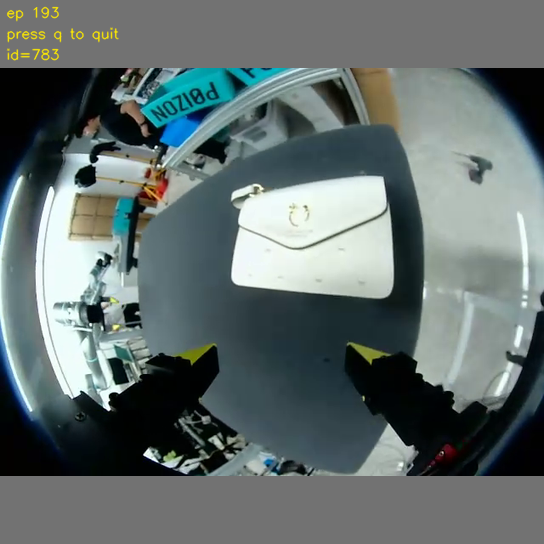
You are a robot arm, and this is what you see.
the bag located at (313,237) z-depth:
17.9 centimetres
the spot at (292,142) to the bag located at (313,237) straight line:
22.1 centimetres
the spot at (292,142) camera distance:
25.9 centimetres
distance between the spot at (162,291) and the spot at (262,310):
47.4 centimetres
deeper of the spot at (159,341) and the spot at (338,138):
the spot at (159,341)
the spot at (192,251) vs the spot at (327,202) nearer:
the spot at (327,202)
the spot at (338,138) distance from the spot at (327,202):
16.0 centimetres
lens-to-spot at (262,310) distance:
30.0 centimetres
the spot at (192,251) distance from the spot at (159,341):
50.7 centimetres
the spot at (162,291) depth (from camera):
55.5 centimetres
